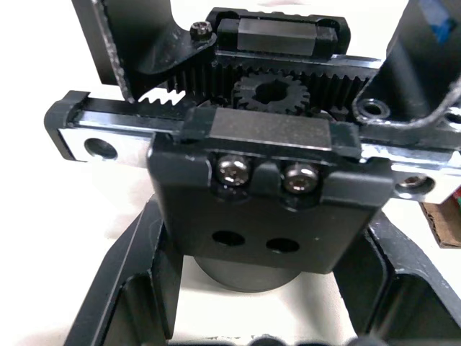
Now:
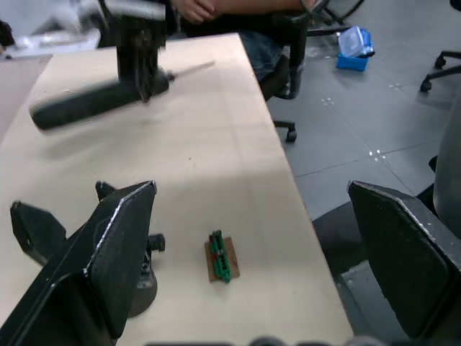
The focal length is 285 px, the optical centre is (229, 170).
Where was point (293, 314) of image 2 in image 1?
out of view
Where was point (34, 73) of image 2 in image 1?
out of view
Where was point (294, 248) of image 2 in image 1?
out of view
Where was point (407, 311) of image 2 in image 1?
on the gripper
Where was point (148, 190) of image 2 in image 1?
on the gripper
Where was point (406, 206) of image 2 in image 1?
on the gripper
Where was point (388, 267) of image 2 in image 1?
on the gripper
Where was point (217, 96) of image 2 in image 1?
out of view
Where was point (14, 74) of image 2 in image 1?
out of view
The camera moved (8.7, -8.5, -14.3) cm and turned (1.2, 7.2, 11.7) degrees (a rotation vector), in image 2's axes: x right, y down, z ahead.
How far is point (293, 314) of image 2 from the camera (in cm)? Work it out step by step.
Same point in image 1: out of view, so can't triangulate
Estimated depth ~ 22.8 cm
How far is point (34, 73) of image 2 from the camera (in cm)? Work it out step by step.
Same point in image 1: out of view, so can't triangulate
Estimated depth ~ 53.7 cm
